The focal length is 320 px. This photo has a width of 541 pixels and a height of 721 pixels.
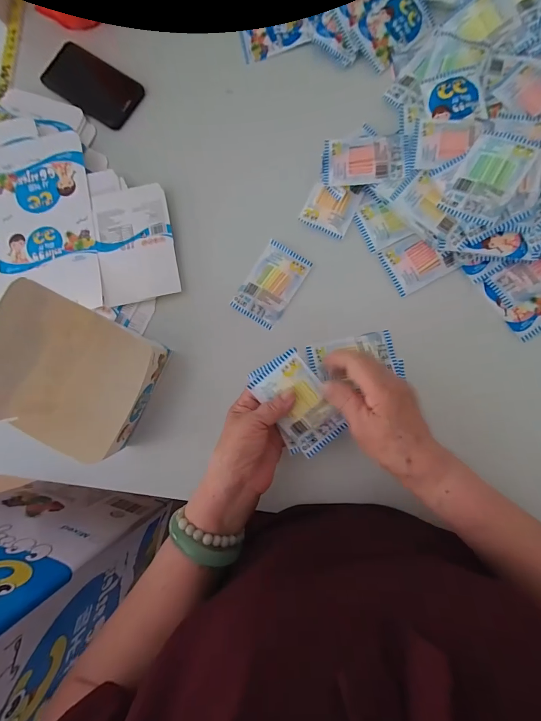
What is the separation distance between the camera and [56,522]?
18.30 inches

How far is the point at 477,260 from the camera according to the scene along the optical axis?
1.273ft

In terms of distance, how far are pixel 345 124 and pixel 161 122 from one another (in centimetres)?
25.6

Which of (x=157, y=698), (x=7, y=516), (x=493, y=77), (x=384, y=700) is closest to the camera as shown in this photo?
(x=384, y=700)

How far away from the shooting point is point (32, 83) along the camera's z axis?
48.5 cm

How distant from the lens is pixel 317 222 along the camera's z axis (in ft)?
1.37

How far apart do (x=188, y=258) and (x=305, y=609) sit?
1.321ft

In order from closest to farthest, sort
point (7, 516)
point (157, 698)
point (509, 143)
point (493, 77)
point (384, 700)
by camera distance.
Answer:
point (384, 700) < point (157, 698) < point (509, 143) < point (493, 77) < point (7, 516)

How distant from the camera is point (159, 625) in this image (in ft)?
0.91

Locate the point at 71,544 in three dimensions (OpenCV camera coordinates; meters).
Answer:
(-0.262, 0.241, 0.423)

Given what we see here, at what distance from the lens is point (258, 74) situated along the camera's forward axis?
0.45m

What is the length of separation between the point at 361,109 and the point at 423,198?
0.17 meters

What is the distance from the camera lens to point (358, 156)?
1.319ft

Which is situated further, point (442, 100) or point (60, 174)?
point (60, 174)

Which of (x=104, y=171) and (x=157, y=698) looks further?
(x=104, y=171)

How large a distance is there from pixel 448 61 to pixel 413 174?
15.6cm

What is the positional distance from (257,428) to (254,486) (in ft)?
0.19

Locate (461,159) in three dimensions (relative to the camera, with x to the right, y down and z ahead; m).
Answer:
(0.221, -0.233, 0.372)

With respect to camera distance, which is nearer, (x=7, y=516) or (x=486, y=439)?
(x=486, y=439)

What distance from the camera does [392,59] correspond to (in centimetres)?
42.7

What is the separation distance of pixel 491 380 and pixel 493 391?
1.4cm

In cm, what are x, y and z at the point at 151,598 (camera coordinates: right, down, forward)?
(-10.5, 21.0, 28.5)

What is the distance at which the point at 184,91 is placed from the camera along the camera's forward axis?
0.45 m
